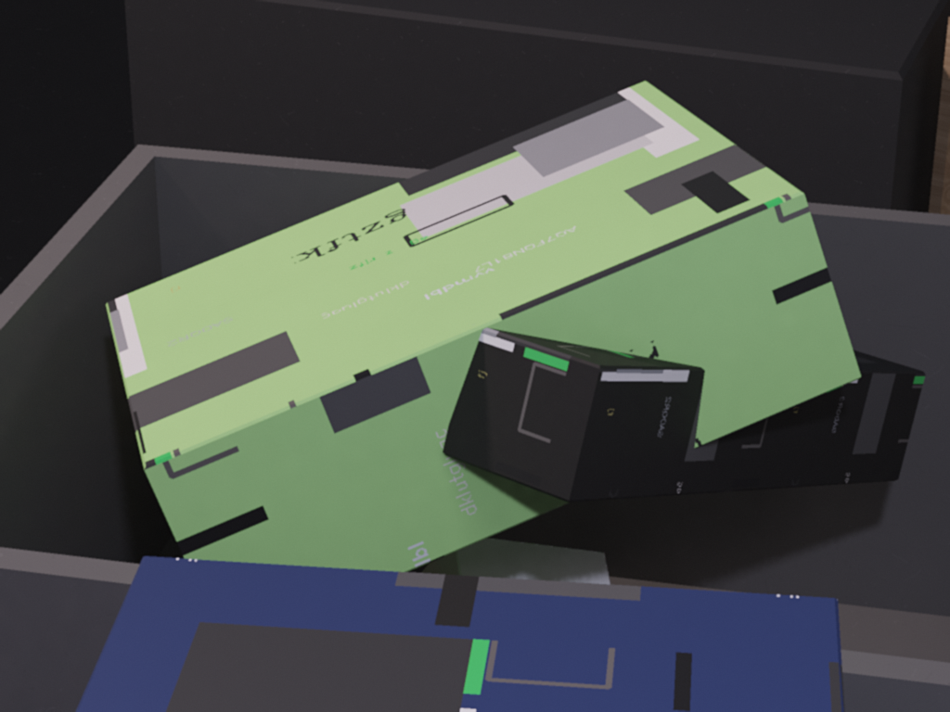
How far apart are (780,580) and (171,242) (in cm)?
27.6

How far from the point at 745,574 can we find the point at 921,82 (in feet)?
2.45

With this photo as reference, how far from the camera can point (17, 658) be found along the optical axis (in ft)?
2.11

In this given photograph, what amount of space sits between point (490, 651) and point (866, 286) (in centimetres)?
39.2

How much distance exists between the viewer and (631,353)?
66.0 centimetres

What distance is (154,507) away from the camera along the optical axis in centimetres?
93.5

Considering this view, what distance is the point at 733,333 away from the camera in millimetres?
665

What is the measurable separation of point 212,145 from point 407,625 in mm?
1229

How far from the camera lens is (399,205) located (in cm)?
77.0

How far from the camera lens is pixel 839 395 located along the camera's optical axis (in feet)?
2.41

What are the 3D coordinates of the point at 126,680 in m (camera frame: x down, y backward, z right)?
(0.069, -0.489, -0.074)

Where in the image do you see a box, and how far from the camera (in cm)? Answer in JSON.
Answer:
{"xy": [380, 336], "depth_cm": 66.7}

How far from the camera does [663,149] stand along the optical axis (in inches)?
28.70

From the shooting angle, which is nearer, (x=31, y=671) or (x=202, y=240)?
(x=31, y=671)

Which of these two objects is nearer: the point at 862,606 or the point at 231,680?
the point at 231,680

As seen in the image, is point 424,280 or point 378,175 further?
point 378,175

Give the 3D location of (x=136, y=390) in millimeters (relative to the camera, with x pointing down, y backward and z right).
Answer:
(10, -696, -102)

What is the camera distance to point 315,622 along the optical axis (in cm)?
50.9
